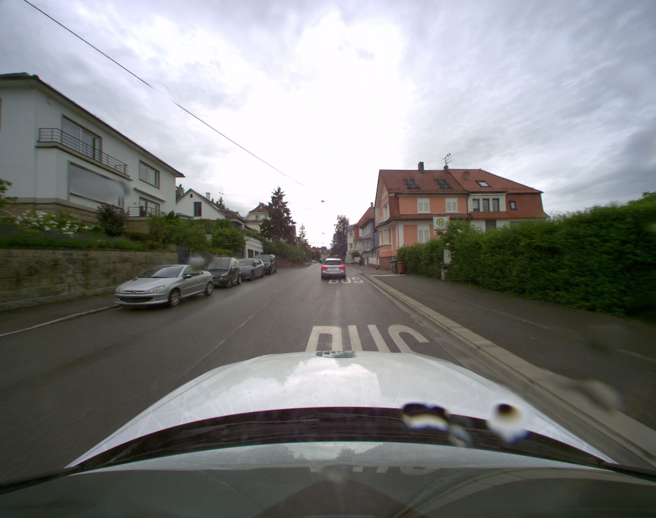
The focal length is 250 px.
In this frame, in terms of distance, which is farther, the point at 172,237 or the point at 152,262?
the point at 172,237

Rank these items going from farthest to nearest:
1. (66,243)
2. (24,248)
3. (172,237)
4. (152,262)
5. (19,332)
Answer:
(172,237) > (152,262) > (66,243) > (24,248) > (19,332)

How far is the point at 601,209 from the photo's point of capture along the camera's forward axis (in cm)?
529

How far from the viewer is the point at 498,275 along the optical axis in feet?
28.3

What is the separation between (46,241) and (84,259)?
1389mm

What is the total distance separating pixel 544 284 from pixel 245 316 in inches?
324

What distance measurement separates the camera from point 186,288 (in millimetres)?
8846

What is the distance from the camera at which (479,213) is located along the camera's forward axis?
92.1 feet

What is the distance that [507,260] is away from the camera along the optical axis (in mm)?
8030

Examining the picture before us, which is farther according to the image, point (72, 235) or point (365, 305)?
point (72, 235)

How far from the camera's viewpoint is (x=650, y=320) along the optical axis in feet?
15.3

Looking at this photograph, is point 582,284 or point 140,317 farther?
point 140,317

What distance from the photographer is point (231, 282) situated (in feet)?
43.6

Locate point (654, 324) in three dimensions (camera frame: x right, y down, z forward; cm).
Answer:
(583, 119, 444)

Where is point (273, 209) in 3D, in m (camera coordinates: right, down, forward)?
(-11.14, -8.98, 46.06)

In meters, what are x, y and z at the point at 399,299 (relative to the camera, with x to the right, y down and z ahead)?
(2.22, 1.37, 8.12)

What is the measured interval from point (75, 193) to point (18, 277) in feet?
32.2

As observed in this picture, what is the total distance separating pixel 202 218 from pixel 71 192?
71.2ft

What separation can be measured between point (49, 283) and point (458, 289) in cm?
1456

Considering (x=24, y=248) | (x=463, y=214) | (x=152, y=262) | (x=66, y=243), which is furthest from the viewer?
(x=463, y=214)

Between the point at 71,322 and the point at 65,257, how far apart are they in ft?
14.3

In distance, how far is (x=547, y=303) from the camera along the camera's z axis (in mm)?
6442

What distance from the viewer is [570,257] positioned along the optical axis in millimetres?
6057
